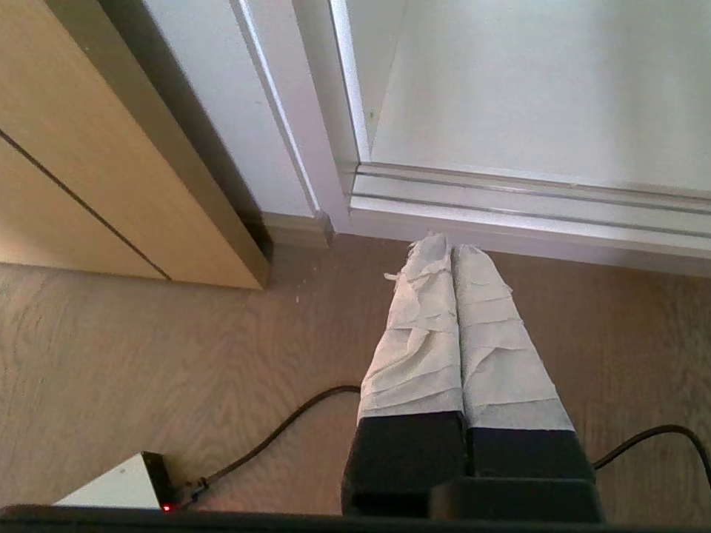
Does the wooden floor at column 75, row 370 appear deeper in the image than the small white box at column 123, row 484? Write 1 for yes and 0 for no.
1

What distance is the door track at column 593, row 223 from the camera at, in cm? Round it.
About 73 centimetres

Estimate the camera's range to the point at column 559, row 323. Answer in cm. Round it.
About 74 centimetres

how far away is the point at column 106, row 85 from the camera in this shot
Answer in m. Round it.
About 0.41 metres

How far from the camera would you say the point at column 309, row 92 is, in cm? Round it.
About 55 centimetres

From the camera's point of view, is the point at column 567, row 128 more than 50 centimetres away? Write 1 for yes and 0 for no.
1

